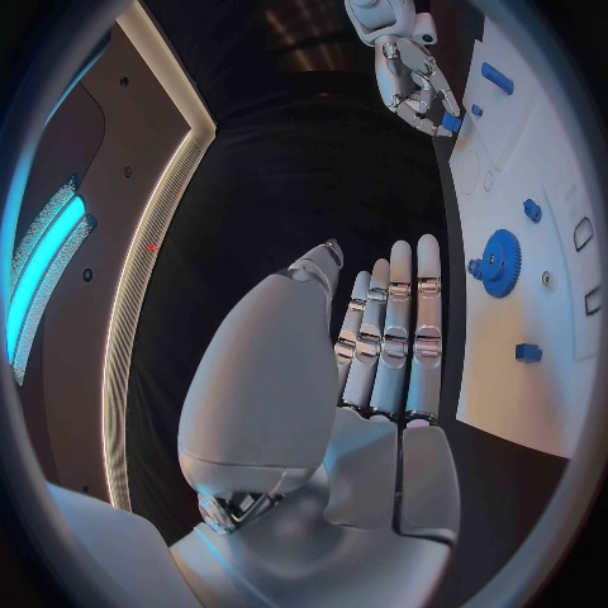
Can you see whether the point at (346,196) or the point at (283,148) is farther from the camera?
Of the point at (346,196) and the point at (283,148), the one farther from the camera is the point at (283,148).

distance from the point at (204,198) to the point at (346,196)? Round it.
The 3D distance between the point at (204,198) and the point at (346,196) comes to 104 cm.

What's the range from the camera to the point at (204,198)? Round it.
As far as I can tell, the point at (204,198) is 108 cm from the camera.

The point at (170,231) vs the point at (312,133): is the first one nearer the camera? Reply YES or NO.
NO

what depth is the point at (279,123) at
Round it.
From the viewpoint of this photo, the point at (279,123) is 108 cm away.

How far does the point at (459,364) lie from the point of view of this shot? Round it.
The range from the camera to the point at (459,364) is 19 cm.

